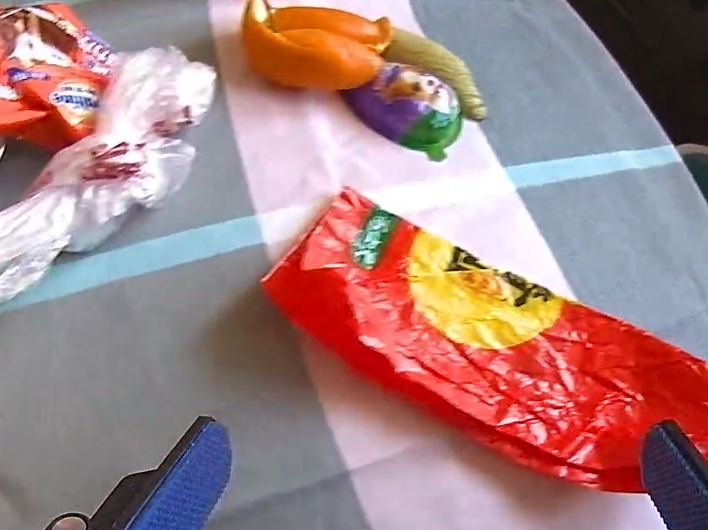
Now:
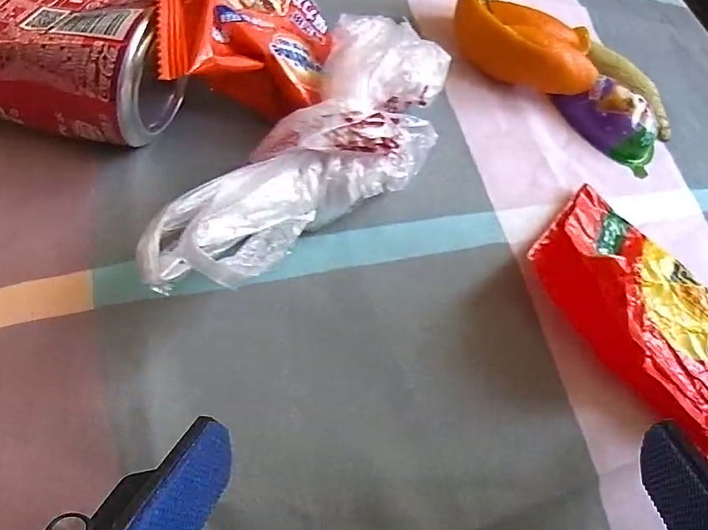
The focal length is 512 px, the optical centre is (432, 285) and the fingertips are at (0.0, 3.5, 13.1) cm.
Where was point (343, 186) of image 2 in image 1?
[92, 211]
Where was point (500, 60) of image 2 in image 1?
[279, 67]
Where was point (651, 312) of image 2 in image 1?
[422, 307]
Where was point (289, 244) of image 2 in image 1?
[43, 266]
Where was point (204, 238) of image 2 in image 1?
out of view
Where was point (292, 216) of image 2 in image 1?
[46, 243]
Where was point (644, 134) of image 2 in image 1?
[435, 116]
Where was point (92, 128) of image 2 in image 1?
out of view
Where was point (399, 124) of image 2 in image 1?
[147, 148]
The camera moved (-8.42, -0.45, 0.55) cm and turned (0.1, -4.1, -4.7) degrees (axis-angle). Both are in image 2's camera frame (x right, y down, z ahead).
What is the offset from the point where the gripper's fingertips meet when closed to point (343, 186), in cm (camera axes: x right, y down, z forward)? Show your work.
Match in image 1: (92, 211)
Lens distortion: too large to triangulate
Depth by eye ≈ 16.4 cm
Right of the camera = (x − centre x) × depth / focal length = (343 − 432) × 16.4 / 512 = -2.9 cm
Down from the camera = (y − centre y) × depth / focal length = (186 − 285) × 16.4 / 512 = -3.2 cm
From the fingertips = (right, down, depth) − fingertips = (-2.9, -3.2, 16.4) − (0.0, 3.5, 13.1) = (-2.9, -6.7, 3.3) cm
If I closed now, would that point be between the fingertips? no
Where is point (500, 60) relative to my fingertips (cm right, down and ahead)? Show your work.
Match in image 1: (279, 67)
Lens distortion: too large to triangulate
Depth by eye ≈ 22.7 cm
Right of the camera ≈ 3.3 cm
Down from the camera ≈ -10.8 cm
From the fingertips = (right, down, depth) − fingertips = (3.3, -10.8, 22.7) − (0.0, 3.5, 13.1) = (3.3, -14.3, 9.6) cm
If I closed now, would that point be between the fingertips? no
